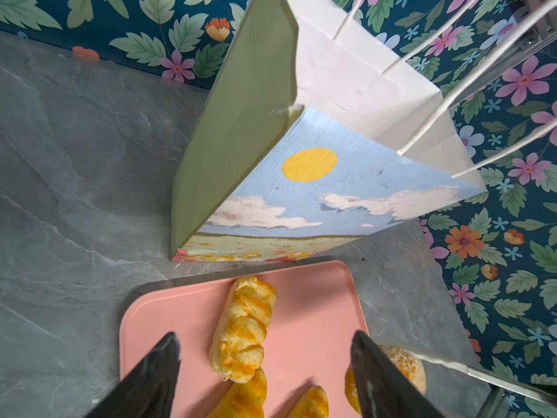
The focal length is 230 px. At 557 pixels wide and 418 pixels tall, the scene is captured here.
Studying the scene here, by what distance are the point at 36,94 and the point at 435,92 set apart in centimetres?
46.2

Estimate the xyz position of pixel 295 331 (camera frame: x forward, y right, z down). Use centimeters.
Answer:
(35.6, 2.4, 17.6)

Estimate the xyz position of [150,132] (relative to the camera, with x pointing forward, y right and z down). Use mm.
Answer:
(341, -193, -107)

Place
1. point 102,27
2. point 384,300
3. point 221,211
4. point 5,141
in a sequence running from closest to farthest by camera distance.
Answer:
point 221,211 → point 5,141 → point 102,27 → point 384,300

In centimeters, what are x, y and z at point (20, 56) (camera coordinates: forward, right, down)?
(27.8, -32.7, -18.0)

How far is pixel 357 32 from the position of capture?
0.178 m

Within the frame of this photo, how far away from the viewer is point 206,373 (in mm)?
267

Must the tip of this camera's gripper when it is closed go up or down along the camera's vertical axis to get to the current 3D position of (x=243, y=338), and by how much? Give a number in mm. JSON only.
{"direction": "down", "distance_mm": 87}

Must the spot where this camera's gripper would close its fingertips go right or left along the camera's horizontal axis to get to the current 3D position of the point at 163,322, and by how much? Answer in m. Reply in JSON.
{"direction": "left", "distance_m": 0.128}

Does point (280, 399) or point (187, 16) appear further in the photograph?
point (187, 16)

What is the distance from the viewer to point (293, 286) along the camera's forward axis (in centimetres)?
38.2

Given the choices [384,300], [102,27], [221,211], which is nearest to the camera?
[221,211]

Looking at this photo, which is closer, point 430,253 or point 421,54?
point 421,54

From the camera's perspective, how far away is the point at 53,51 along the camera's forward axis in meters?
0.317

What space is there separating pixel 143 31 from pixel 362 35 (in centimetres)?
33.8

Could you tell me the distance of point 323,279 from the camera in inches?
16.73

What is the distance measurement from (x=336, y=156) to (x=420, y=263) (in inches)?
25.99

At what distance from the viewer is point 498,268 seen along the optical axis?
25.68 inches

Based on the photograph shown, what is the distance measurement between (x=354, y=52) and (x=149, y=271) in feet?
0.984

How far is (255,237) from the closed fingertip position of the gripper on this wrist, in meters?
0.144

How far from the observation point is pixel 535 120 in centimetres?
59.2

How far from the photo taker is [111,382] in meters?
0.221

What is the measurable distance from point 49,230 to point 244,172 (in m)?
0.250

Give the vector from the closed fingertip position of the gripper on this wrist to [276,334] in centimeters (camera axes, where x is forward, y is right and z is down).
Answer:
(24.3, 0.1, 11.8)

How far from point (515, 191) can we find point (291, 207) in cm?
74.3

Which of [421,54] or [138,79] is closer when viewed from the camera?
[138,79]

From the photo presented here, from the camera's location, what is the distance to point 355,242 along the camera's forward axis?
0.524 metres
